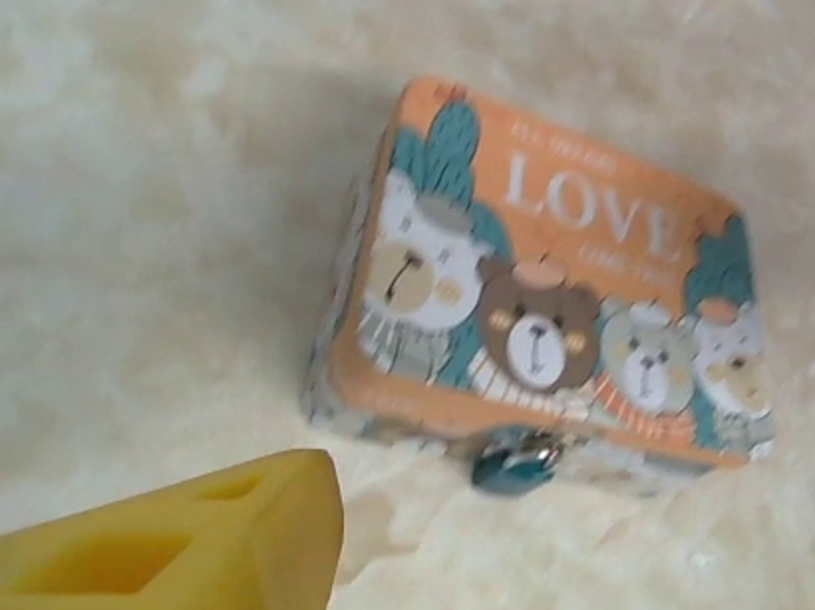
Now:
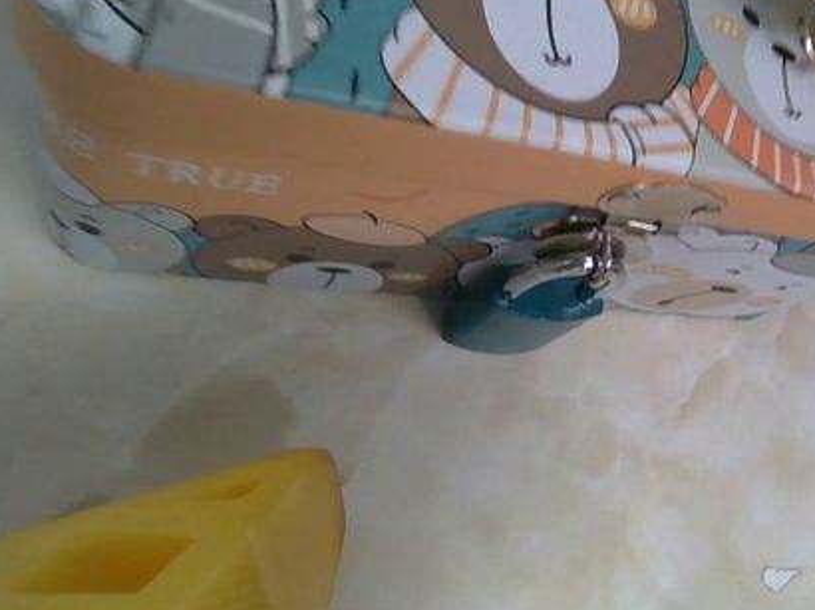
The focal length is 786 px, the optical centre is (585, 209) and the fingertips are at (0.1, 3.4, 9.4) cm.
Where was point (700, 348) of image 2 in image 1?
[614, 509]
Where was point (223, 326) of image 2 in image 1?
[369, 465]
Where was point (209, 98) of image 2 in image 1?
[408, 384]
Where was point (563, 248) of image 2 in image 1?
[534, 445]
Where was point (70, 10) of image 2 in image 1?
[372, 354]
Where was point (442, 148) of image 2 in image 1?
[482, 406]
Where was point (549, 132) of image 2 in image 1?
[527, 401]
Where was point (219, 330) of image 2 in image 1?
[367, 467]
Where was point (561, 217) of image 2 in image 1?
[533, 431]
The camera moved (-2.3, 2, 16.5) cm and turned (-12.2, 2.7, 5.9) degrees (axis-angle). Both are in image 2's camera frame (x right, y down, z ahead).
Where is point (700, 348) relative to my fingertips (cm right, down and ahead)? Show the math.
Same point in image 1: (614, 509)
Lens distortion: small
Without the rotation = (614, 509) rotated by (12.2, -2.7, -5.9) degrees = (597, 327)
Shift in x = 597 - 700 = -103 px
Pixels from centre = 597 - 585 = 12 px
Depth = (focal length * move right - pixels from centre * move ahead) / shift = (786 * (-2.3) - 12 * 16.5) / (-103) = (-1807.8 - 198) / (-103) = -2005.8 / (-103) = 19.5 cm
Right of the camera = (x - centre x) * depth / focal length = (700 - 585) * 19.5 / 786 = 2.9 cm
Down from the camera = (y - centre y) * depth / focal length = (348 - 209) * 19.5 / 786 = 3.4 cm
Offset = (right, down, depth) - fingertips = (2.9, 3.4, 19.5) - (0.1, 3.4, 9.4) = (2.8, 0.0, 10.1) cm
Would the fingertips close on that exact spot? no
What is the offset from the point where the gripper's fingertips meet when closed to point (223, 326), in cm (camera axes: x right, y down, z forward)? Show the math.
Same point in image 1: (369, 465)
Lens distortion: small
Without the rotation = (369, 465) rotated by (12.2, -2.7, -5.9) degrees = (358, 313)
Shift in x = 358 - 223 = 135 px
Pixels from centre = 358 - 585 = -227 px
Depth = (focal length * move right - pixels from centre * move ahead) / shift = (786 * (-2.3) - (-227) * 16.5) / 135 = (-1807.8 - (-3745.5)) / 135 = 1937.7 / 135 = 14.4 cm
Right of the camera = (x - centre x) * depth / focal length = (223 - 585) * 14.4 / 786 = -6.6 cm
Down from the camera = (y - centre y) * depth / focal length = (326 - 209) * 14.4 / 786 = 2.1 cm
Offset = (right, down, depth) - fingertips = (-6.6, 2.1, 14.4) - (0.1, 3.4, 9.4) = (-6.7, -1.3, 5.0) cm
Would the fingertips close on that exact spot? no
